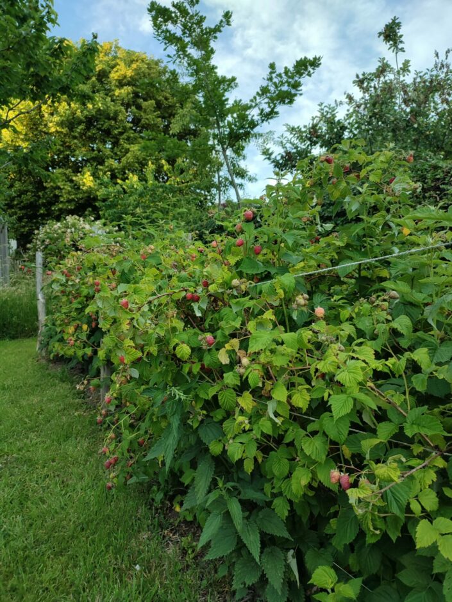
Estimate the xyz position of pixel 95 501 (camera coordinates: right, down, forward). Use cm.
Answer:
(-73, 112, 217)

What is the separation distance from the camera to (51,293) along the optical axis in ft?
15.9

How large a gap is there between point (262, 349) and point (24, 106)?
18.9m

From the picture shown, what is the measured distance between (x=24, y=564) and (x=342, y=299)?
1865 millimetres

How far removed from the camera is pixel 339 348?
109 cm

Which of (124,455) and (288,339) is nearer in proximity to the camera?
(288,339)

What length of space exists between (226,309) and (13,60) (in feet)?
18.8

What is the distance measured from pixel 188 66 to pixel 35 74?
235cm

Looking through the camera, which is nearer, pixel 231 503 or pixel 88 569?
pixel 231 503

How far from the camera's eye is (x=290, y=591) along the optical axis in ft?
4.56

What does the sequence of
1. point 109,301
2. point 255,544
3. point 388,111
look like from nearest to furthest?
point 255,544
point 109,301
point 388,111

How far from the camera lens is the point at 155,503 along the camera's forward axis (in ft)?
6.87

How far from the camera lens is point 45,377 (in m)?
4.58

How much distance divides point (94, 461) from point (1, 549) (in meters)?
0.79

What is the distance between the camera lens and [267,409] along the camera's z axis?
4.25ft

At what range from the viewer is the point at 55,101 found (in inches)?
260

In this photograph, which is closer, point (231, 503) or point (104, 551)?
point (231, 503)

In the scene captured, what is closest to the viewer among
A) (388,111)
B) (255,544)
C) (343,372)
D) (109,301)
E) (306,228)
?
(343,372)

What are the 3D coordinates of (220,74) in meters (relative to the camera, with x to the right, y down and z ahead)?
(-0.10, -3.78, 6.49)

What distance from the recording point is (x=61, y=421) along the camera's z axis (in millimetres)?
3322

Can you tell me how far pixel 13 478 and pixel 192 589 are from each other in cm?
150

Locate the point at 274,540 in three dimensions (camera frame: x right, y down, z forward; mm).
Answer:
(181, 891, 1448)

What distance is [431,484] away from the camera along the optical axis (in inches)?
40.3
